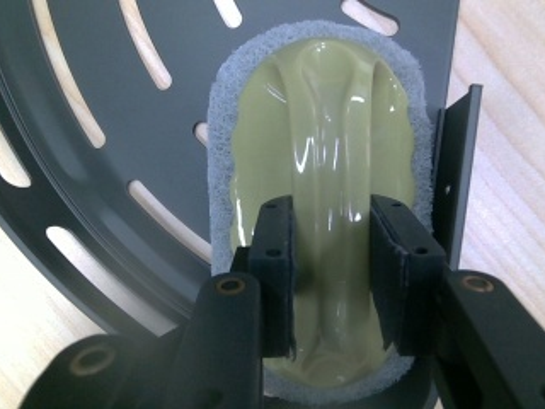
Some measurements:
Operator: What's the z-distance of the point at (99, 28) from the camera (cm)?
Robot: I'd estimate 16.8 centimeters.
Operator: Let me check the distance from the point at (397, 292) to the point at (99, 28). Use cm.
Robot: Best guess: 16.8 centimeters.
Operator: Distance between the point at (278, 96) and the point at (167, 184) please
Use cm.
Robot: 8.4 centimeters or so.
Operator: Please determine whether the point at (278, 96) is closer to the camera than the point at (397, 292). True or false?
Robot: false
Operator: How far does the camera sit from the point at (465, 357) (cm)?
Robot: It's about 5.9 centimeters away.
